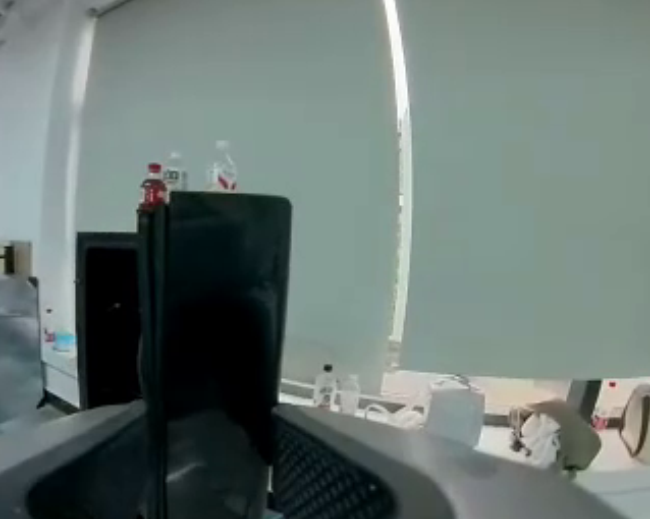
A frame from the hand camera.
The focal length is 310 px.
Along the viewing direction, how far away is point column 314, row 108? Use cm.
About 119.1 cm

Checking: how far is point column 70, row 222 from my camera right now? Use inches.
About 54.9 in

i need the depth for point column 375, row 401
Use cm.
About 119.7 cm

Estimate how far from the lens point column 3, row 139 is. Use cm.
About 126.9 cm

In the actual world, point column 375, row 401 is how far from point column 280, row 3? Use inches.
About 68.7 in

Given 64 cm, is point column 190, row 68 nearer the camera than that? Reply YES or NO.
NO

